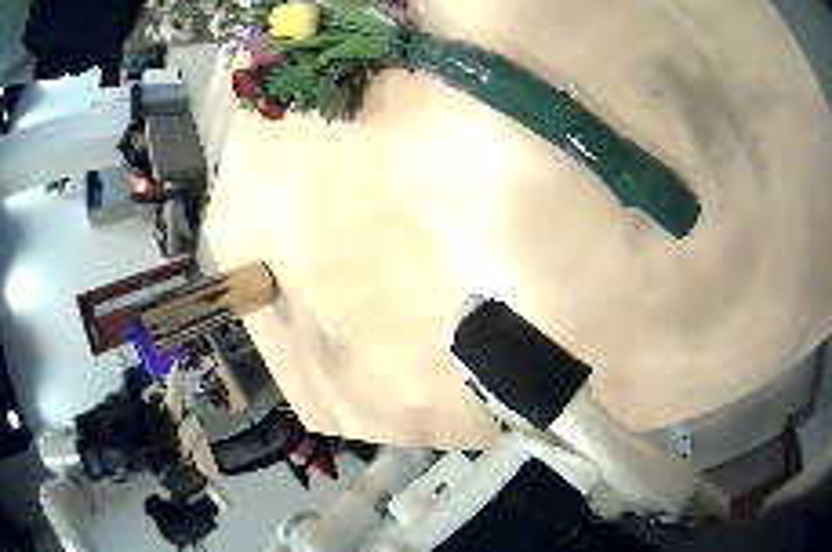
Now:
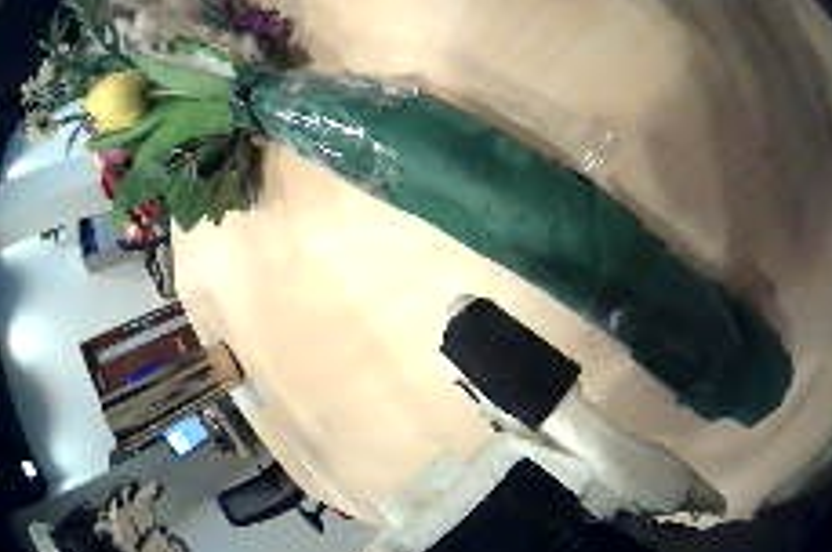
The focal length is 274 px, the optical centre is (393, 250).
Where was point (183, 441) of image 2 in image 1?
hidden
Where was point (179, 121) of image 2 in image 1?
[355, 42]
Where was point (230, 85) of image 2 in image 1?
[394, 31]
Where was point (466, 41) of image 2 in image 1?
[517, 37]
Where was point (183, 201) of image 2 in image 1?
[323, 97]
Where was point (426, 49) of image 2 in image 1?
[496, 37]
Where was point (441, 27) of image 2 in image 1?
[505, 28]
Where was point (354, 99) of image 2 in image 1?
[471, 52]
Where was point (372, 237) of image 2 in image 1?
[448, 137]
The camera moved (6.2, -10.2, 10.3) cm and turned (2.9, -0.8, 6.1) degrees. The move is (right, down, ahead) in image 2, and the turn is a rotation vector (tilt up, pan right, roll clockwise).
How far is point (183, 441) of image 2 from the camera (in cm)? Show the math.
Match in image 1: hidden, so can't triangulate
Estimated depth ≈ 153.4 cm
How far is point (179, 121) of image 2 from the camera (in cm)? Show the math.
Match in image 1: (355, 42)
Lens distortion: too large to triangulate
Estimated depth ≈ 11.2 cm
